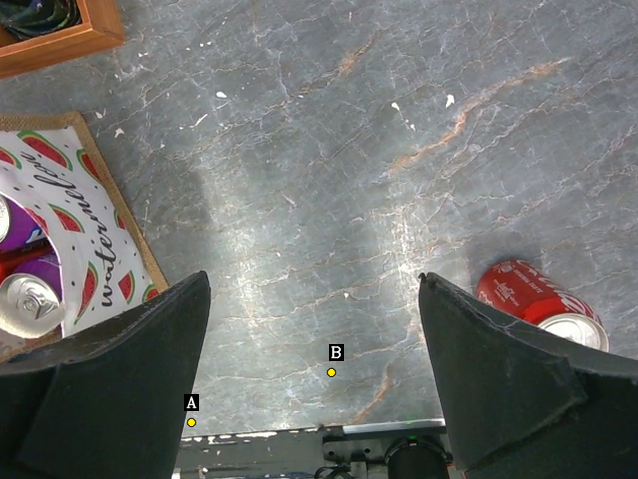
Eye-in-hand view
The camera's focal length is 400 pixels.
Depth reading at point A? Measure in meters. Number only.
0.458
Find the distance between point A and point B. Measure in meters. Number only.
0.180
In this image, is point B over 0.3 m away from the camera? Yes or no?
Yes
